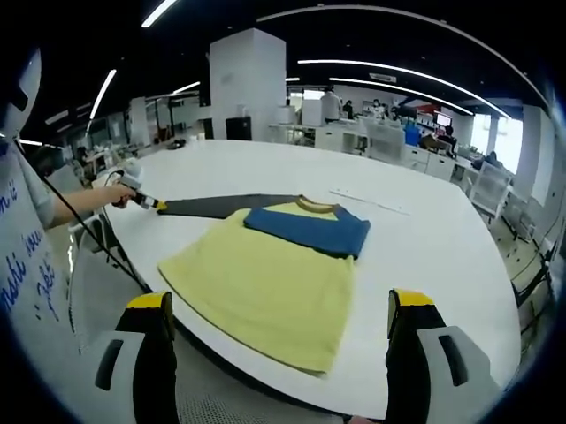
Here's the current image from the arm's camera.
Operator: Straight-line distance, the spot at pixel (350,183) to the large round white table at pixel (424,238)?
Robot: Around 0.372 m.
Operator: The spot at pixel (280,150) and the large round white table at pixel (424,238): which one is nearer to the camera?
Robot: The large round white table at pixel (424,238) is closer to the camera.
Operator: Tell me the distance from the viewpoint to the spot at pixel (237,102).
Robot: I'd say 2.676 m.
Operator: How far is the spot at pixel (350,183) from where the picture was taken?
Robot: 0.699 m or so.
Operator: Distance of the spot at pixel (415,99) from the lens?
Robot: I'd say 4.384 m.
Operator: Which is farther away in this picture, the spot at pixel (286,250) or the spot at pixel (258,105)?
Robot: The spot at pixel (258,105), I'd say.
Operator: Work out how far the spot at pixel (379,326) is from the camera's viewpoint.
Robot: Roughly 0.227 m.
